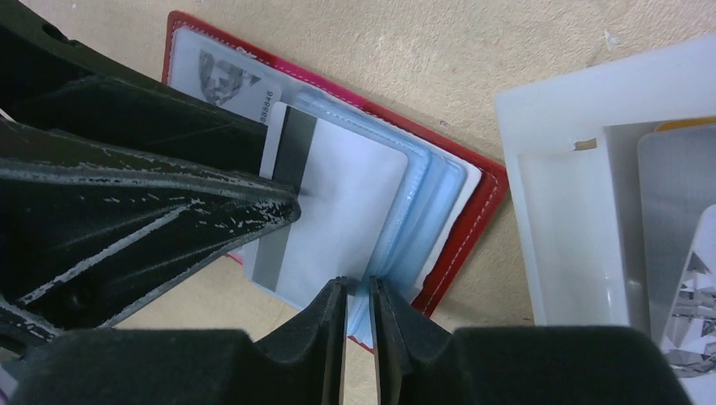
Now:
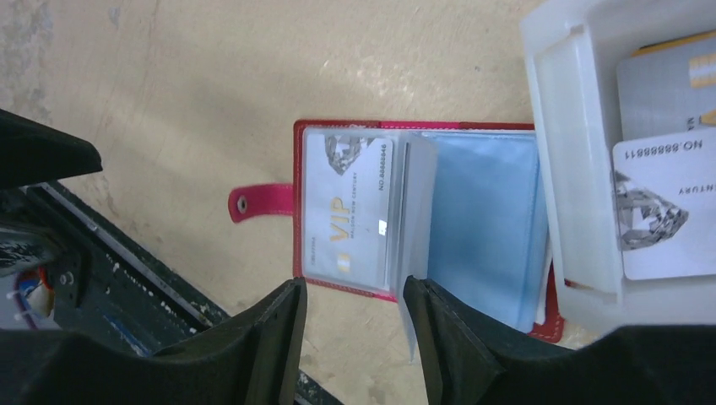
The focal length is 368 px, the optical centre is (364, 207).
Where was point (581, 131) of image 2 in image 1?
[590, 277]
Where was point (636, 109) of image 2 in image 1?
[663, 202]
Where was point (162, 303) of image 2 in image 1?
hidden
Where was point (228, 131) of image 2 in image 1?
hidden
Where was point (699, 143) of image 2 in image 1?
out of view
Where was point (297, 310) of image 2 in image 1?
on the gripper
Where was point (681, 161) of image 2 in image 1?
out of view
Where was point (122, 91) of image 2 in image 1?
hidden
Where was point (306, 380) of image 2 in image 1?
out of view
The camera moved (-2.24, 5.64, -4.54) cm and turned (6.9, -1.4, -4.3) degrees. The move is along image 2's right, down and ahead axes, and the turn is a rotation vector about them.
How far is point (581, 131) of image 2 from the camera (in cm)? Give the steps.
Match in image 1: (590, 277)
Lens distortion: small
Corrected for the turn = (590, 277) rotated by (-6.9, 1.4, 4.3) degrees = (603, 344)
Shift in y = 344 - 131 = 213 px
Pixels from centre = 344 - 207 = 137 px
Depth = (focal length * move down - pixels from centre * move ahead) / shift = (368 * 5.64 - 137 * (-4.54)) / 213 = (2075.52 - (-621.98)) / 213 = 2697.5 / 213 = 12.7 cm
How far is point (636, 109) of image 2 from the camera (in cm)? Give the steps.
Match in image 1: (663, 202)
Lens distortion: small
Corrected for the turn = (663, 202) rotated by (-6.9, 1.4, 4.3) degrees = (679, 270)
Shift in y = 270 - 109 = 161 px
Pixels from centre = 270 - 207 = 63 px
Depth = (focal length * move down - pixels from centre * move ahead) / shift = (368 * 5.64 - 63 * (-4.54)) / 161 = (2075.52 - (-286.02)) / 161 = 2361.54 / 161 = 14.7 cm
